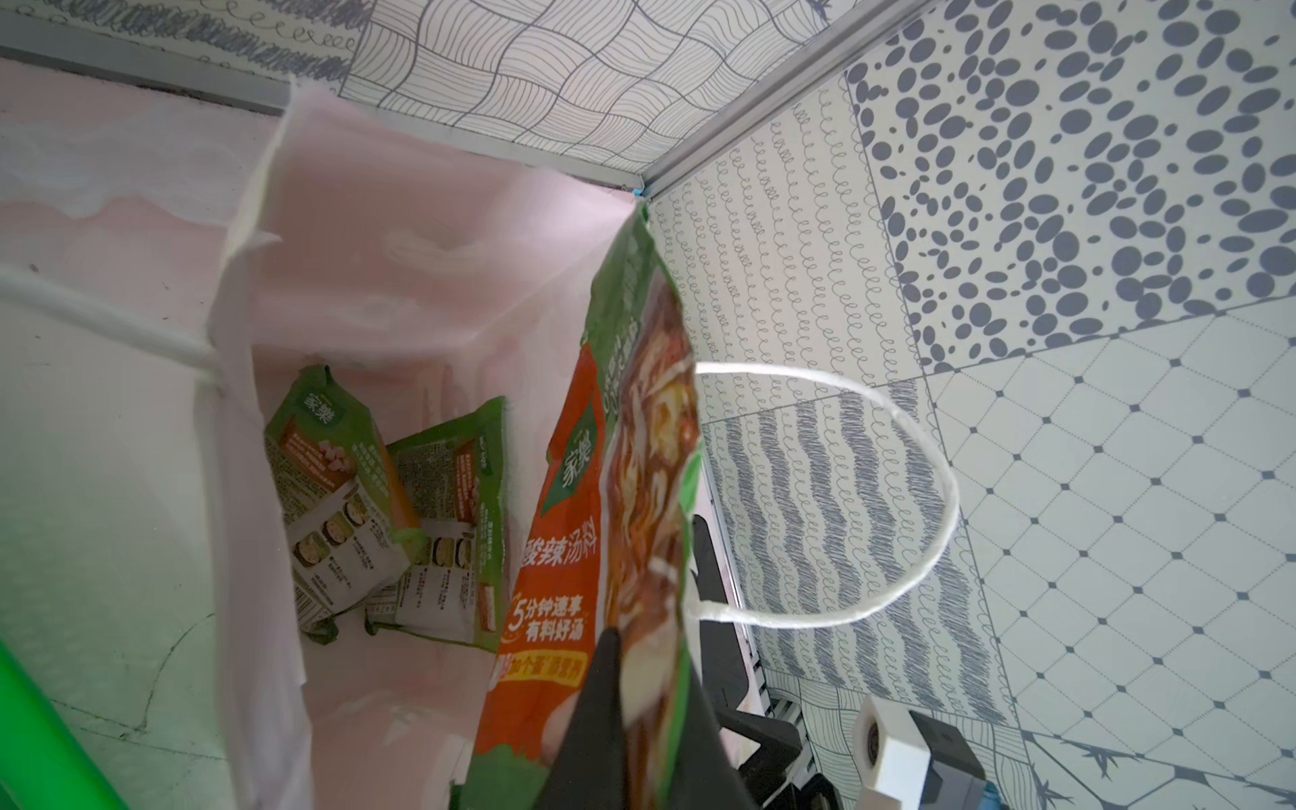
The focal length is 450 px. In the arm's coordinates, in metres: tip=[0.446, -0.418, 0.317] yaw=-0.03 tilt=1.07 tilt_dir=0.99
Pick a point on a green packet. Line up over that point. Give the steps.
Green packet: pixel (447, 600)
Going straight down, the gripper lands at: (334, 608)
Error right in the picture ≈ 0.051 m
Error up in the picture ≈ 0.004 m
Picture right, in the arm's axes = (cos(yaw), sin(yaw)) = (cos(-0.03), sin(-0.03)) = (1.000, -0.030)
Picture up, in the arm's axes = (-sin(yaw), cos(yaw)) = (0.030, 1.000)
Move = error right × picture right + error up × picture up = 0.051 × (1.000, -0.030) + 0.004 × (0.030, 1.000) = (0.051, 0.002) m
Target = tip + move = (0.446, -0.418) + (0.051, 0.002) = (0.497, -0.416) m
Distance to move = √(0.051² + 0.002²) = 0.051 m
Lined up before the move (within 0.02 m)? 0.051 ≥ 0.02, so no
